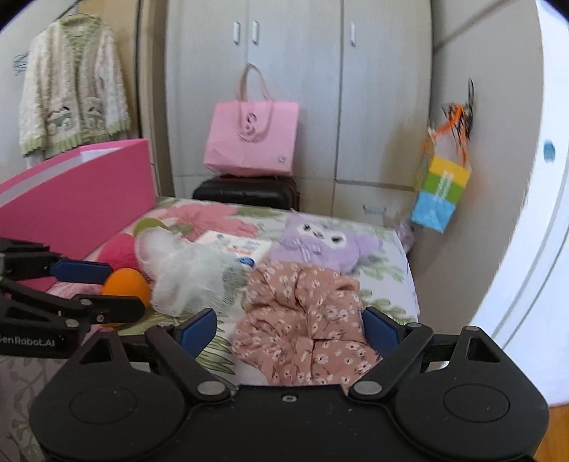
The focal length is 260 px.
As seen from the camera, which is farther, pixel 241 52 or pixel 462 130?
pixel 241 52

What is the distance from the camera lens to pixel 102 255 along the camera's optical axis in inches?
7.98

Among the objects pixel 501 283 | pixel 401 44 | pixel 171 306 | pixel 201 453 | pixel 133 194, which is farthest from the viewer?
pixel 401 44

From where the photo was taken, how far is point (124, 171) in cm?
29.6

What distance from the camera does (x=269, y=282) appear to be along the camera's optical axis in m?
0.173

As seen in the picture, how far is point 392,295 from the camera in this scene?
0.225m

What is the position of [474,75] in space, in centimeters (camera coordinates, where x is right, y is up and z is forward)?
(50.2, 47.5, 45.8)

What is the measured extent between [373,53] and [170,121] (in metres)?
0.852

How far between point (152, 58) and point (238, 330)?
135.7 cm

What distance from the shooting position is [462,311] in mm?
526

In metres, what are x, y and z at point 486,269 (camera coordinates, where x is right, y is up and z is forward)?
(0.418, -0.040, 0.445)

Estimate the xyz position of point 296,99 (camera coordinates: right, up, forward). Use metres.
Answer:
(0.028, 0.555, 0.857)

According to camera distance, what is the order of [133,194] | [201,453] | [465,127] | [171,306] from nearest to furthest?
[201,453]
[171,306]
[133,194]
[465,127]

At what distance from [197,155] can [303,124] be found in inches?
17.76

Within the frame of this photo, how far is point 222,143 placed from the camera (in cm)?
85.1

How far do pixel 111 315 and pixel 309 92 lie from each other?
95.6 cm

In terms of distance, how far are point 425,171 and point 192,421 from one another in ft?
2.314

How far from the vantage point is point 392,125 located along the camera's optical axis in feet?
2.840

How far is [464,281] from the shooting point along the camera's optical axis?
0.538 meters

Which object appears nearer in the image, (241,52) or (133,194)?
(133,194)

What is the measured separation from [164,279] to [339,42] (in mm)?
982

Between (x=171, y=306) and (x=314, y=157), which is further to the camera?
(x=314, y=157)

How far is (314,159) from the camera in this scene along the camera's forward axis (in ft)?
3.189
